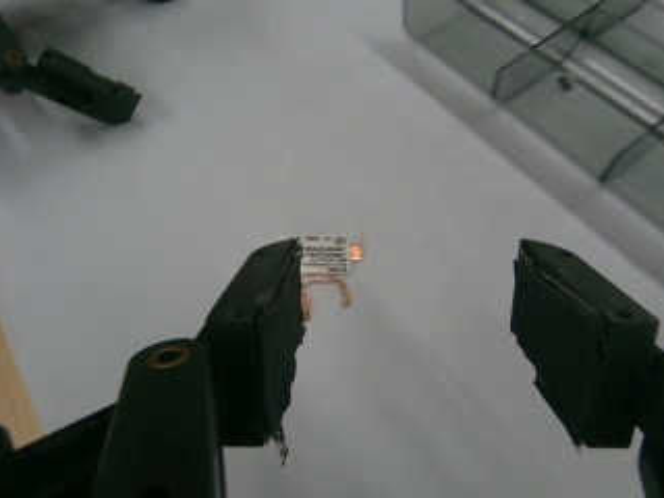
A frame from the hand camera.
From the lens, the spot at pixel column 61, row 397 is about 6.9 inches away.
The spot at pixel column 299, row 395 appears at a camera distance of 6.4 inches.
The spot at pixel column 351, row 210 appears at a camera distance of 7.6 inches.
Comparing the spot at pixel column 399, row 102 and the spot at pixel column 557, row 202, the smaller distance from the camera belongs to the spot at pixel column 557, row 202.
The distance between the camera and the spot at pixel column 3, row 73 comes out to 7.8 inches.
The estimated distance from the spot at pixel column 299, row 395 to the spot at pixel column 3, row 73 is 7.0 inches.
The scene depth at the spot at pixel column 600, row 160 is 7.3 inches.
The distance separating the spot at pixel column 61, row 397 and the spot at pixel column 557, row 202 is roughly 8.2 inches.
